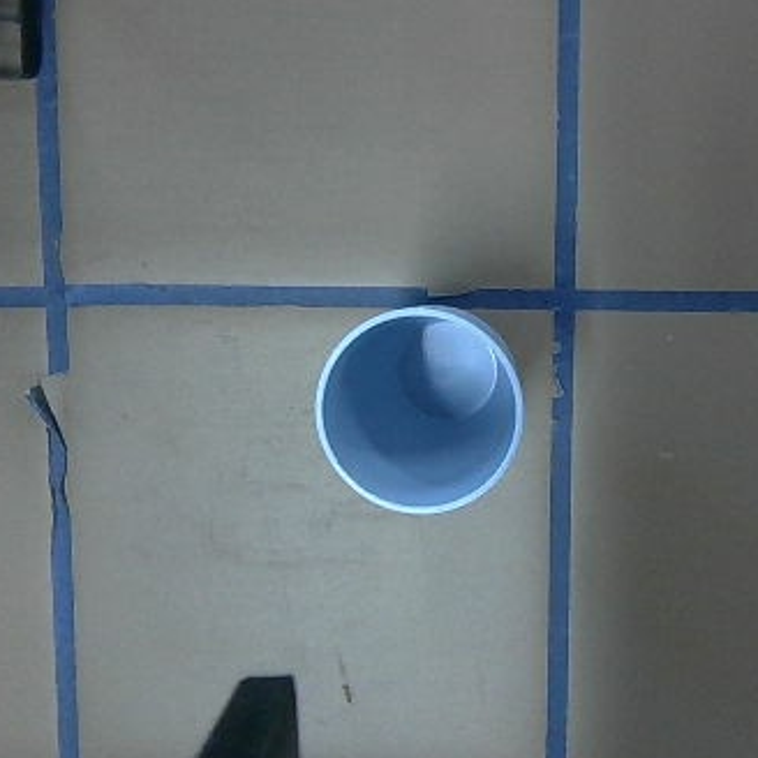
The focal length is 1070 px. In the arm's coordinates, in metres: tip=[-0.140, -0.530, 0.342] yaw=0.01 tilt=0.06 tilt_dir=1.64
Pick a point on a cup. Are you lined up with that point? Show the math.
Cup: at (421, 384)
Spot straight below the gripper: (568, 400)
Gap right in the picture ≈ -0.070 m
Gap up in the picture ≈ 0.009 m
Picture right, in the arm's axes = (cos(yaw), sin(yaw)) = (cos(0.01), sin(0.01)) = (1.000, 0.010)
Picture up, in the arm's axes = (-sin(yaw), cos(yaw)) = (-0.010, 1.000)
Move = gap right × picture right + gap up × picture up = -0.070 × (1.000, 0.010) + 0.009 × (-0.010, 1.000) = (-0.070, 0.008) m
Goal = tip + move = (-0.140, -0.530) + (-0.070, 0.008) = (-0.210, -0.522) m
Distance to move = √((-0.070)² + 0.008²) = 0.070 m
Lined up (within 0.02 m)? 0.070 ≥ 0.02, so no
